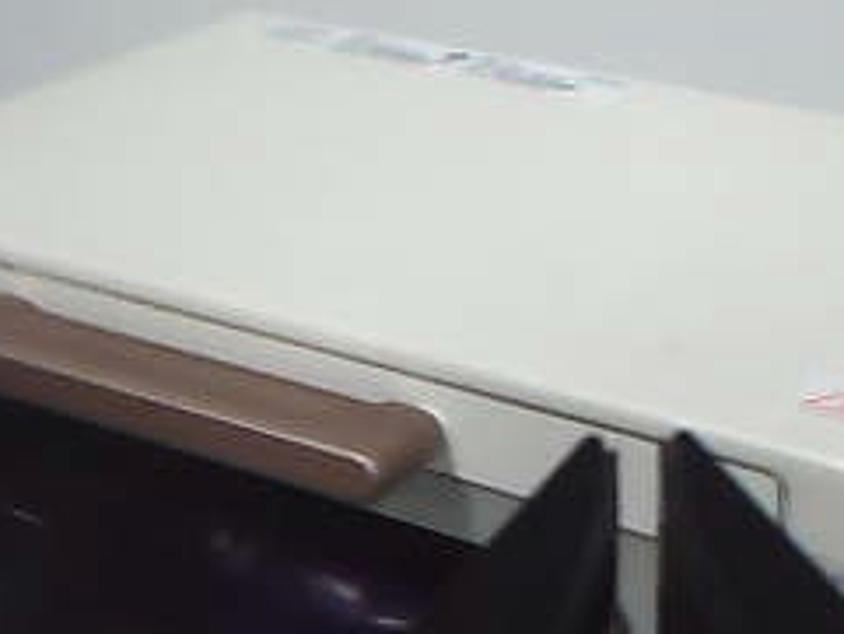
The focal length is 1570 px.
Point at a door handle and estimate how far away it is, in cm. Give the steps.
Position in the image: (166, 397)
Edges: (160, 440), (184, 352)
Span in pixels = √((184 − 160)² + (440 − 352)²) = 91 px
Physical span ≈ 2.2 cm
Depth = focal length × physical span / span in pixels = 1570 × 2.2 / 91 = 38.0 cm
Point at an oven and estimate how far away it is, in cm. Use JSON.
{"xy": [639, 218], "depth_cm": 42.8}
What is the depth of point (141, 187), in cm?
43.8
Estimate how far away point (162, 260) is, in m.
0.394
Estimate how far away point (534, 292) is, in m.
0.383
